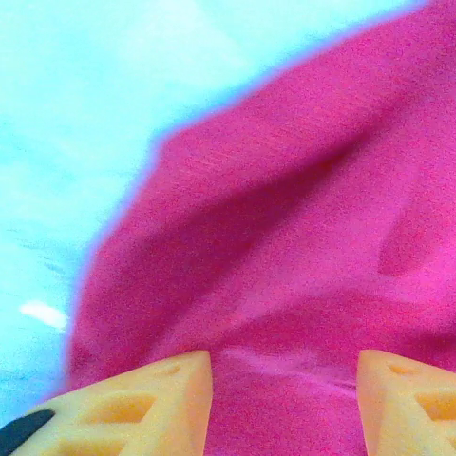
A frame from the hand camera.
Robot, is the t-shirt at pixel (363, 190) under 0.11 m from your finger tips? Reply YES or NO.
YES

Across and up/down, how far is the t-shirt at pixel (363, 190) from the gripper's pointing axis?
right 0.023 m, up 0.035 m

